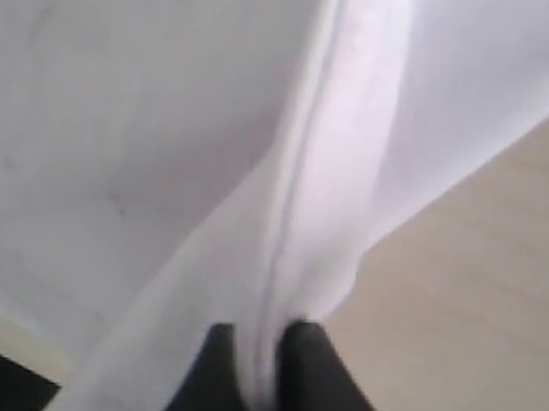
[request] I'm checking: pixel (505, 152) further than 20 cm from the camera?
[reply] no
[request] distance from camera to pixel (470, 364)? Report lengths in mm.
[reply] 153
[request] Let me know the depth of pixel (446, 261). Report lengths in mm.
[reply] 143
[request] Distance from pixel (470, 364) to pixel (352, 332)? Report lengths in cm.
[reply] 2.4
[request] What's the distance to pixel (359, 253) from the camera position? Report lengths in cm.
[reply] 15.0
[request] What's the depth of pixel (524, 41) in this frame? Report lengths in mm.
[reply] 115
